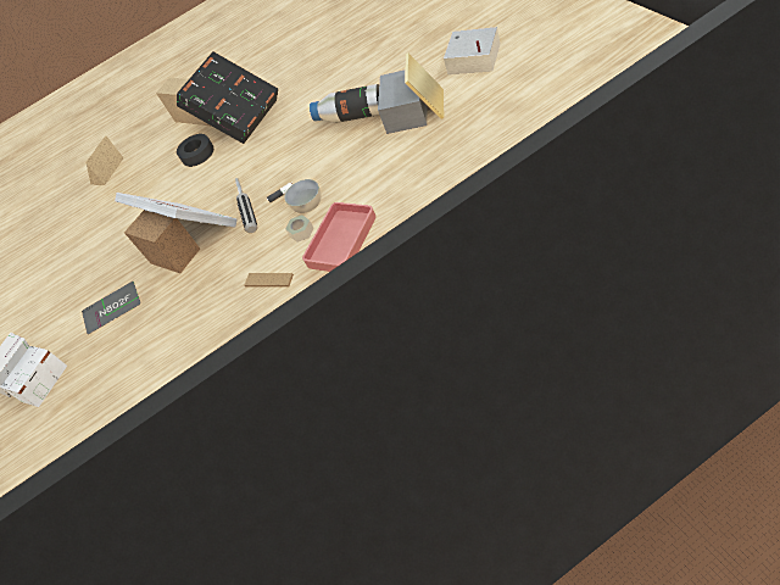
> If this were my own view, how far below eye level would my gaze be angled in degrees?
49
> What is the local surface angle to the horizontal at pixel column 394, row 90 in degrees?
0
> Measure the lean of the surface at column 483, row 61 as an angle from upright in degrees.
2
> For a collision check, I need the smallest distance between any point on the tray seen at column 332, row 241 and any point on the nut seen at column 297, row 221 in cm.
1.9
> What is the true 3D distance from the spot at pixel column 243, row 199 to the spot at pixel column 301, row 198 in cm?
8.9
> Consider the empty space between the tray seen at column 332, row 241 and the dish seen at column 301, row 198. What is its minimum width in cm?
3.2
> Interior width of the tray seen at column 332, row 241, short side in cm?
6.1
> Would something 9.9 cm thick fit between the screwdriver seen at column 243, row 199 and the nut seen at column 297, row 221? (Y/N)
N
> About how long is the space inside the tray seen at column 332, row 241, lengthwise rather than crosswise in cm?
10.1
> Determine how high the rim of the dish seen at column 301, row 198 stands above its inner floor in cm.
1.6
